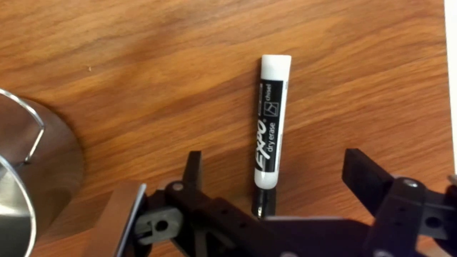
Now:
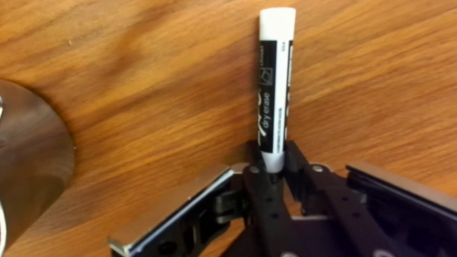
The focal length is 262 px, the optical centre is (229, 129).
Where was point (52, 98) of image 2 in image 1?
[67, 116]
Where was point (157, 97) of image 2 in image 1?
[163, 120]
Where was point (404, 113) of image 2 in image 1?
[369, 143]
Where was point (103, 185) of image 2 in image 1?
[106, 196]
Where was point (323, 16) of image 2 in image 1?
[307, 62]
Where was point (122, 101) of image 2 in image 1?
[132, 122]
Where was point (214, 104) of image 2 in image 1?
[212, 128]
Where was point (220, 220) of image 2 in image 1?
on the gripper
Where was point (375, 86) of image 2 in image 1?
[346, 120]
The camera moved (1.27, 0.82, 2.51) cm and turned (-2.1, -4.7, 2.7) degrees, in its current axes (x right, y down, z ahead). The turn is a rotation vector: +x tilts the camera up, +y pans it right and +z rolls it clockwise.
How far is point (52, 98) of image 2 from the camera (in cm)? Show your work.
Same point in image 1: (67, 116)
Lens distortion: small
With the camera's turn undone = (67, 116) rotated by (2.1, 4.7, -2.7) degrees = (94, 114)
Shift in x = 94 - 52 = 42 px
Pixels from centre = 94 - 229 = -135 px
Depth = (focal length * move right - pixels from centre * move ahead) / shift = (262 * 1.27 - (-135) * 2.51) / 42 = (332.74 - (-338.85)) / 42 = 671.59 / 42 = 16.0 cm
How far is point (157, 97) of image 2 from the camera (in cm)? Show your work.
Same point in image 1: (163, 120)
Lens distortion: small
With the camera's turn undone = (163, 120) rotated by (2.1, 4.7, -2.7) degrees = (185, 113)
Shift in x = 185 - 157 = 28 px
Pixels from centre = 185 - 229 = -44 px
Depth = (focal length * move right - pixels from centre * move ahead) / shift = (262 * 1.27 - (-44) * 2.51) / 28 = (332.74 - (-110.44)) / 28 = 443.18 / 28 = 15.8 cm
